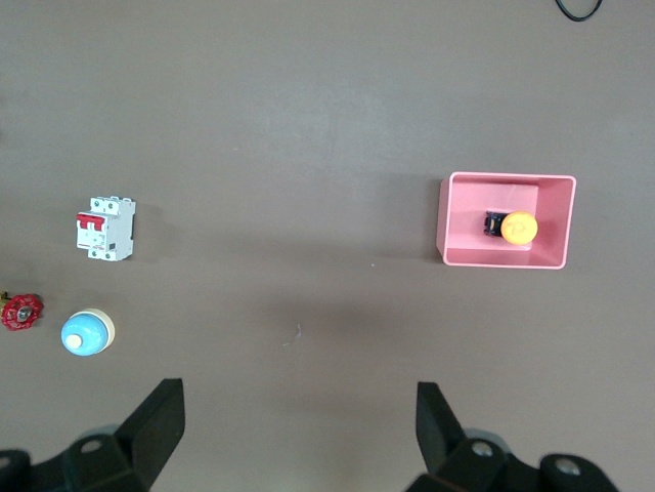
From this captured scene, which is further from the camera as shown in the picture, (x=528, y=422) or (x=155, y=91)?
(x=528, y=422)

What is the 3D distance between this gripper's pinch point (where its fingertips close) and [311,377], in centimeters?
43.0

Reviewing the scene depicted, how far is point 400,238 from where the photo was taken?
536mm

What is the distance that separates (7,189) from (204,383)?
1.249 feet

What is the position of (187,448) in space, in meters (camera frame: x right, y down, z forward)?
(-0.217, 0.306, 0.600)

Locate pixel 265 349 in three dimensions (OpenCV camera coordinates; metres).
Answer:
(-0.092, 0.145, 0.568)

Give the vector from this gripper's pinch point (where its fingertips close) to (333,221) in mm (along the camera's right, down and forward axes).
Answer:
(15, -94, 370)

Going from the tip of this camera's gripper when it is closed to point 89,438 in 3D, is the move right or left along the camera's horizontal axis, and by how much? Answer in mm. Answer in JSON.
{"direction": "left", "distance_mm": 57}

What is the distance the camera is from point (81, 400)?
0.59 meters

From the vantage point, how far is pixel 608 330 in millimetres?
552

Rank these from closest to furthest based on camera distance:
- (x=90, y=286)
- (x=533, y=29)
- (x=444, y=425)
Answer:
(x=444, y=425) < (x=533, y=29) < (x=90, y=286)

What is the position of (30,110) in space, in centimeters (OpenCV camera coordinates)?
(-39.4, -18.1, 51.6)

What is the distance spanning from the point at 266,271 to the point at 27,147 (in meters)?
0.36

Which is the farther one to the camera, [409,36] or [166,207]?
[166,207]

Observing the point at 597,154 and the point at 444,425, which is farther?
the point at 597,154

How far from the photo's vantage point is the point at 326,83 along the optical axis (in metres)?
0.50

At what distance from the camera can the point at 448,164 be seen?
51.8 centimetres

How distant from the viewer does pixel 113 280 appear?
0.55 meters

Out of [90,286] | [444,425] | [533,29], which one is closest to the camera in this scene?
[444,425]

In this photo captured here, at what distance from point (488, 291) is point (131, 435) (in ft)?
1.69

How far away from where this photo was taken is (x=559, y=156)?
513mm

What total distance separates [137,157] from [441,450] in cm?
53.1

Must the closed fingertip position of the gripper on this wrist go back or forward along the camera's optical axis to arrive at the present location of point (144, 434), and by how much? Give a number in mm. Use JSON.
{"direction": "back", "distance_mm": 47}

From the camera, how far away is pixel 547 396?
571 millimetres

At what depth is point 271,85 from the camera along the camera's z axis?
505 millimetres

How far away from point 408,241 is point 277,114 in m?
0.24

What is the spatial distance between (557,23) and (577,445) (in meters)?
0.59
